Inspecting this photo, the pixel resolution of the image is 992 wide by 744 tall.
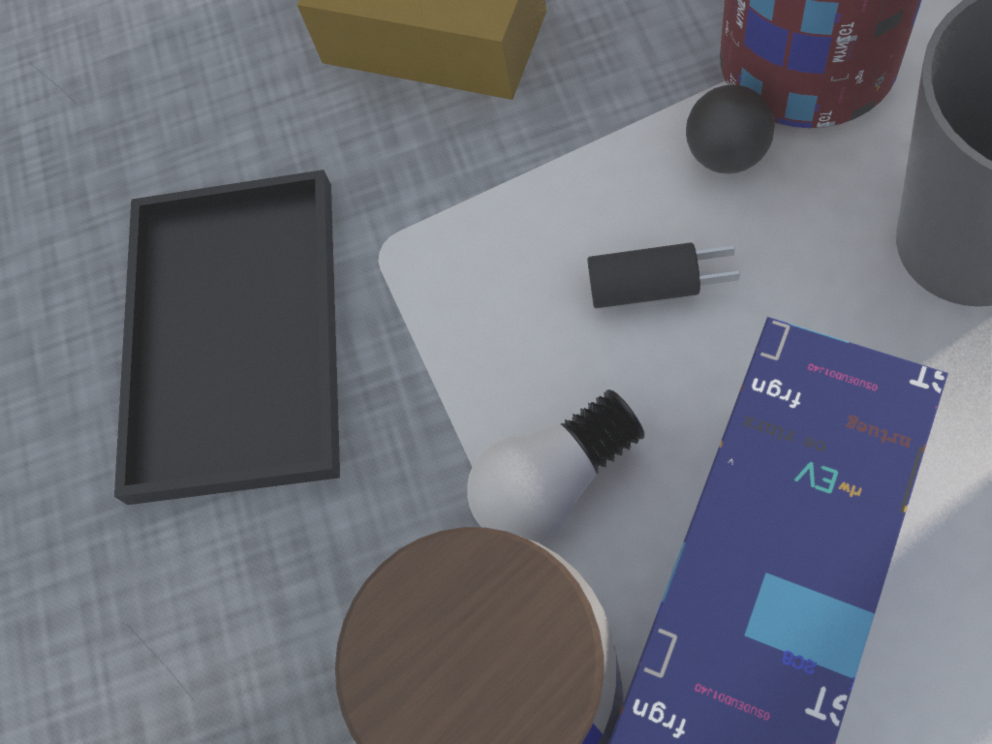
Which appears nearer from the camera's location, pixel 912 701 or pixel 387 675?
pixel 387 675

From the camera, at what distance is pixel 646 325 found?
1.584 feet

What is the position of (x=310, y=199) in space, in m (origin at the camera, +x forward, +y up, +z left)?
(0.531, 0.085, 0.092)

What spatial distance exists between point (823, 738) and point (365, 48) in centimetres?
38.8

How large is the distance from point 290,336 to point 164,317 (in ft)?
0.213

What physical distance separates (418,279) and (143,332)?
0.134 m

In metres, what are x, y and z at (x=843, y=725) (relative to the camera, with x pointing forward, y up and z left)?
(0.408, -0.134, -0.132)

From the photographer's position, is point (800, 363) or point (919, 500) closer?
point (800, 363)

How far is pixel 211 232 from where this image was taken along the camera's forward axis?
531 mm

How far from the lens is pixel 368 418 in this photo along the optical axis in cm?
48.4

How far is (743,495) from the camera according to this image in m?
0.345

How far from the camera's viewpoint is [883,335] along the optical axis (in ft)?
1.529

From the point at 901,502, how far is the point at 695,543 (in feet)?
0.215

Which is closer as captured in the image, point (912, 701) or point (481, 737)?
point (481, 737)

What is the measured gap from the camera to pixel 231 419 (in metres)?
0.489

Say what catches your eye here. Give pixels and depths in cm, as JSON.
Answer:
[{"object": "bulb", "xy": [548, 469], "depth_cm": 42.1}, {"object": "plug", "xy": [652, 274], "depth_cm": 46.9}]

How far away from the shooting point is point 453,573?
0.336m

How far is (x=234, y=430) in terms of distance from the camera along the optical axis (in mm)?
487
